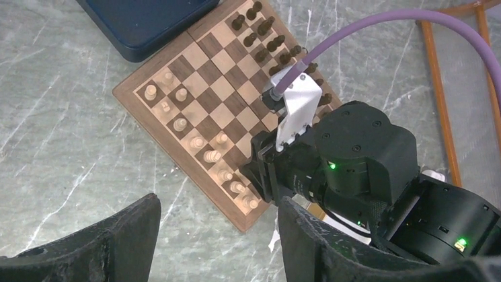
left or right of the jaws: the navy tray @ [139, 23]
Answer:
left
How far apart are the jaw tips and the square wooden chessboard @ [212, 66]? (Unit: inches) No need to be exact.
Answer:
13
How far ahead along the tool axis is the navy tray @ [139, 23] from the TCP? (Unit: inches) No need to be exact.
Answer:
12
